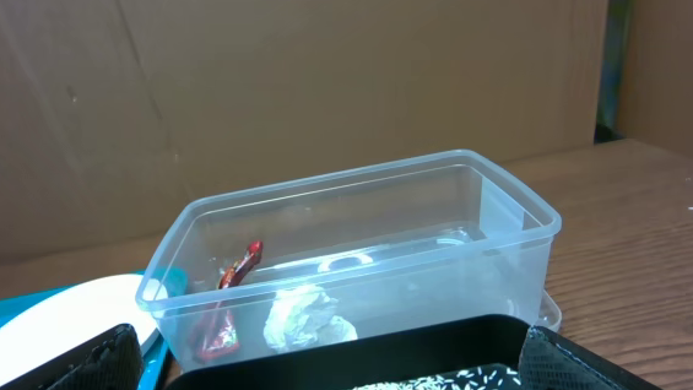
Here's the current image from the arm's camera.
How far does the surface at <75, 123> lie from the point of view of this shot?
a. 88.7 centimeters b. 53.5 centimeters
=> b
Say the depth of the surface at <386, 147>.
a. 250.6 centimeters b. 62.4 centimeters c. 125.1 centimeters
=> b
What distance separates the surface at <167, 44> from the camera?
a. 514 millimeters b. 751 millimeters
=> a
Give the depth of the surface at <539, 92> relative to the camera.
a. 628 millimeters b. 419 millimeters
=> a
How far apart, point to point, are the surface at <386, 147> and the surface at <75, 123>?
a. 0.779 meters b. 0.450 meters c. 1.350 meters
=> b
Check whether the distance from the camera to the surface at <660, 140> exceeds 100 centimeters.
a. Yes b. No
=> b
